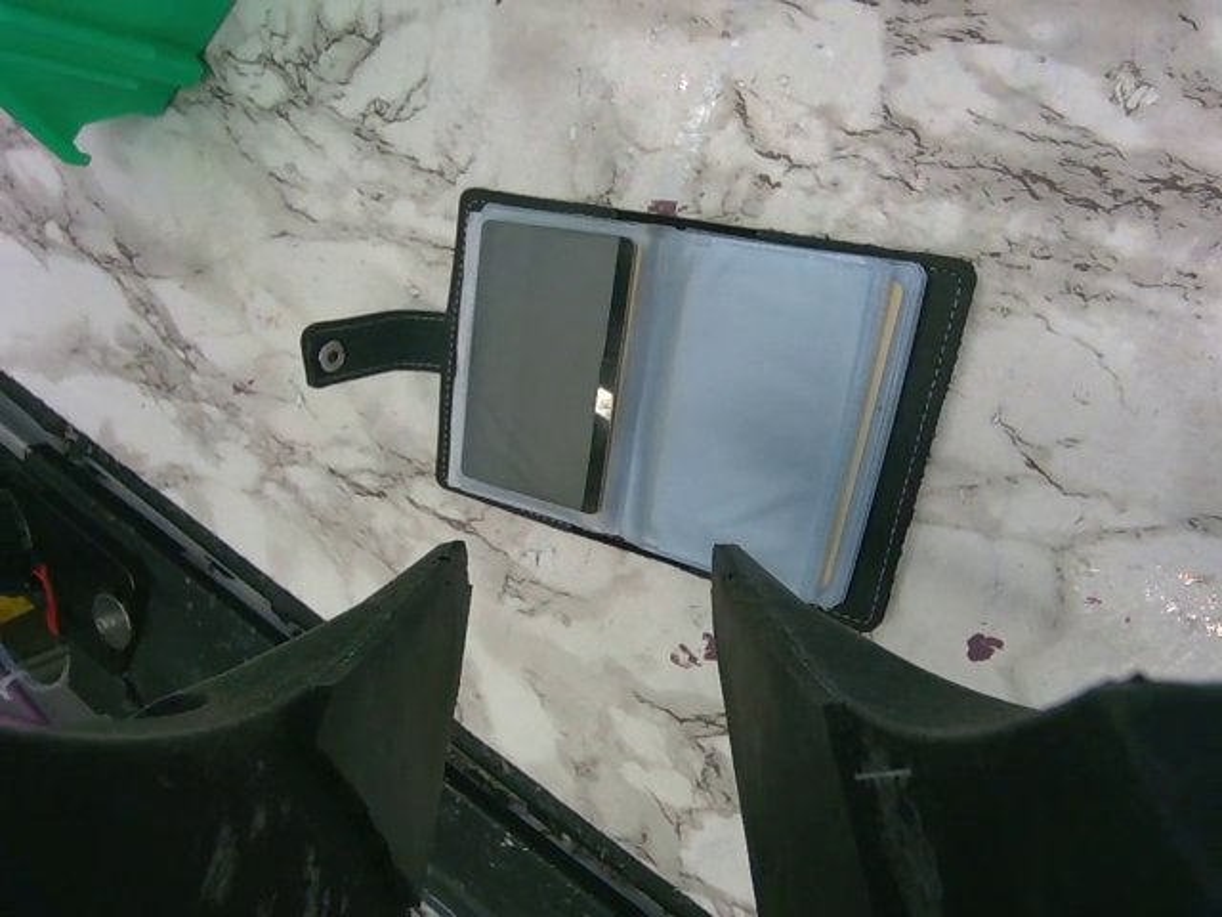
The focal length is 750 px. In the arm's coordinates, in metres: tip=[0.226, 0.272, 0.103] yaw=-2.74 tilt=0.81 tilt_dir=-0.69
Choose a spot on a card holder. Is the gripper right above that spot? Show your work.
Card holder: pixel (669, 386)
Spot straight below the gripper: (715, 488)
Error right in the image ~ -0.015 m
Error up in the image ~ 0.029 m
Image right, in the arm's axes = (cos(yaw), sin(yaw)) = (cos(-2.74), sin(-2.74)) = (-0.920, -0.391)
Image up, in the arm's axes = (-sin(yaw), cos(yaw)) = (0.391, -0.920)
Move = error right * image right + error up * image up = -0.015 * (-0.920, -0.391) + 0.029 * (0.391, -0.920) = (0.025, -0.021) m
Goal = tip + move = (0.226, 0.272) + (0.025, -0.021) = (0.251, 0.251) m
Distance to move = sqrt(0.025**2 + (-0.021)**2) = 0.033 m
Lined up (within 0.02 m)? 0.033 >= 0.02, so no
